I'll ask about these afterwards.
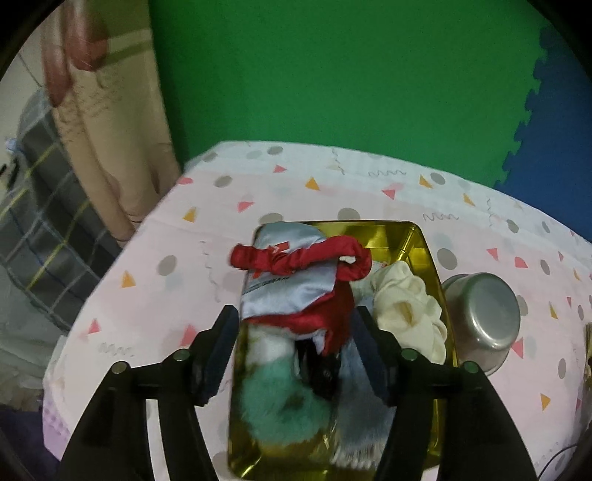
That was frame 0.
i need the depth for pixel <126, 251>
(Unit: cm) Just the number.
28.9
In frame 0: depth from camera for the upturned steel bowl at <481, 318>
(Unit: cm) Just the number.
15.5
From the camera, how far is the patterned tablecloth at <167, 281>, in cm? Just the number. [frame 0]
25.2
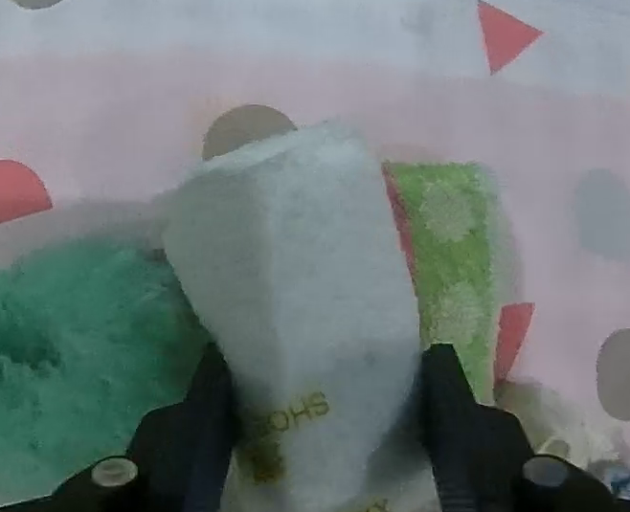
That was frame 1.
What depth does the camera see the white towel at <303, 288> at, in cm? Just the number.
10.8
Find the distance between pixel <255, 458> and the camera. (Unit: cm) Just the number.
10.2
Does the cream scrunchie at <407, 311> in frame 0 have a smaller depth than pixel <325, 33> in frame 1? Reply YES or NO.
YES
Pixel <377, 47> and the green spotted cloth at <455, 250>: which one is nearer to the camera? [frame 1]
green spotted cloth at <455, 250>
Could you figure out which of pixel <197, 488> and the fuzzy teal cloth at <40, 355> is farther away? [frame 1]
fuzzy teal cloth at <40, 355>
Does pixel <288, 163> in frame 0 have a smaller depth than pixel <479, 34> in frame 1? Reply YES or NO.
NO
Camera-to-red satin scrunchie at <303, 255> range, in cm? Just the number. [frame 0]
15.3
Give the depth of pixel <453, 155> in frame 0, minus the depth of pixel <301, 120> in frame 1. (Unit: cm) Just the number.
14.6
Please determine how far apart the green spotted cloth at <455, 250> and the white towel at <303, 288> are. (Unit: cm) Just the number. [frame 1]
5.9
